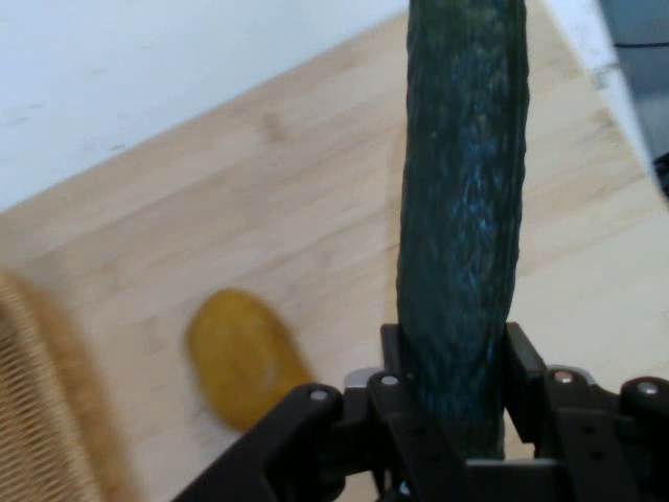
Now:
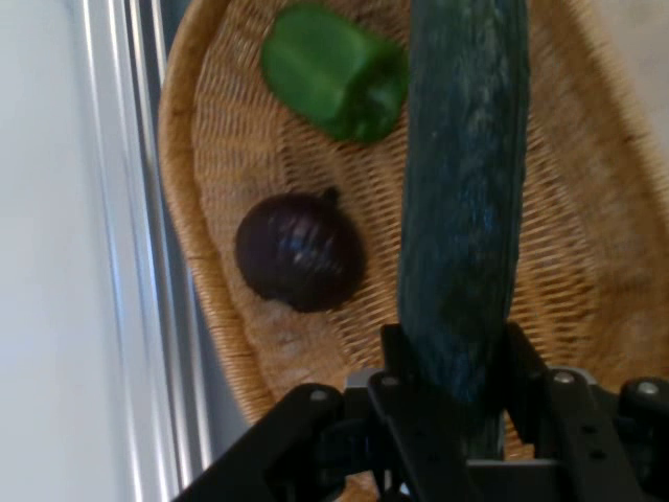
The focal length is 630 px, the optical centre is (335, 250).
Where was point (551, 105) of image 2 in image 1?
[52, 442]
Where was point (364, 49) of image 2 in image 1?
out of view
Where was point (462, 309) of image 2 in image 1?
moved
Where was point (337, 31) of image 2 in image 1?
out of view
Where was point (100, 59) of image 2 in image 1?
out of view
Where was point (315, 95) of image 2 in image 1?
out of view
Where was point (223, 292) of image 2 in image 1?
out of view
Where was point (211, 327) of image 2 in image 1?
out of view
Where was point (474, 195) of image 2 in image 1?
moved
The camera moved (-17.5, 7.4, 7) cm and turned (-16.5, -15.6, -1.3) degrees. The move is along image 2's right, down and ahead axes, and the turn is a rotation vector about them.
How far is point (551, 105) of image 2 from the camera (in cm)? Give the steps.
Match in image 1: (52, 442)
Lens distortion: small
With the camera's turn undone = (52, 442) rotated by (16.5, 15.6, 1.3) degrees = (246, 243)
Shift in x = 246 - 551 = -305 px
Pixels from centre = 246 - 335 = -89 px
Depth = (focal length * move right - pixels from centre * move ahead) / shift = (630 * (-17.5) - (-89) * 7) / (-305) = (-11025 - (-623)) / (-305) = -10402 / (-305) = 34.1 cm
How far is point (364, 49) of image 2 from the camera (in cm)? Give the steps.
Match in image 1: out of view, so can't triangulate
Estimated depth ~ 35.9 cm
